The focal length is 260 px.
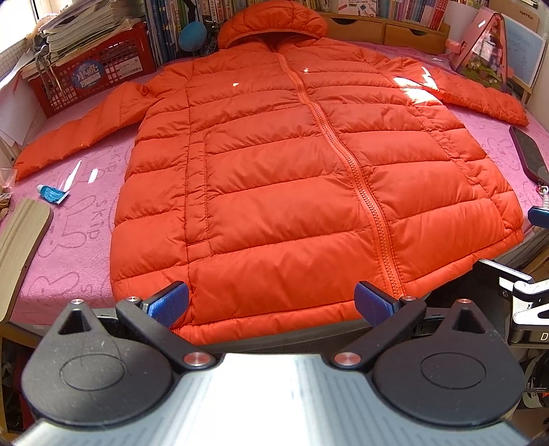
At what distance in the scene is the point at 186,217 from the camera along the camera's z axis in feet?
0.656

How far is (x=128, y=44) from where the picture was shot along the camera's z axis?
1.353 ft

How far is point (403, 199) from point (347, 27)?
1.827 ft

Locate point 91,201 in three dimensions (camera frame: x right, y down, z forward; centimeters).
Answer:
(-21.8, -2.5, 25.0)

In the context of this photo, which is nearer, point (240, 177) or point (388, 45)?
point (240, 177)

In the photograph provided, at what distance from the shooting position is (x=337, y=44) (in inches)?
15.73

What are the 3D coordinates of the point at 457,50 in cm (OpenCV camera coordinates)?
(49.0, -45.6, 42.9)

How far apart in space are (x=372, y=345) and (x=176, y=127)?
29.0 cm

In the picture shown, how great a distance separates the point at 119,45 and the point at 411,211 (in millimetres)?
655

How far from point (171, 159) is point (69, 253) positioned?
154mm

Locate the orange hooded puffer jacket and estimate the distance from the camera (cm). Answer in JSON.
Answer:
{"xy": [292, 192], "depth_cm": 20.3}

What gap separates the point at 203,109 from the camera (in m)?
0.287

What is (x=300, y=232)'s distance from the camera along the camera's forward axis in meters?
0.183

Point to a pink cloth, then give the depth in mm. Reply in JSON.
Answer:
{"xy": [72, 247], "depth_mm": 214}

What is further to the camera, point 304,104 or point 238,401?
point 304,104

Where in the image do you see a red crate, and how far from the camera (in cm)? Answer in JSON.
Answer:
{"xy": [89, 75], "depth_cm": 43.8}

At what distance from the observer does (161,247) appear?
0.183 metres

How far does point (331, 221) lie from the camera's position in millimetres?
186

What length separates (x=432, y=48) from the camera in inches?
20.07

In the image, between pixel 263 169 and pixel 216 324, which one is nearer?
pixel 216 324
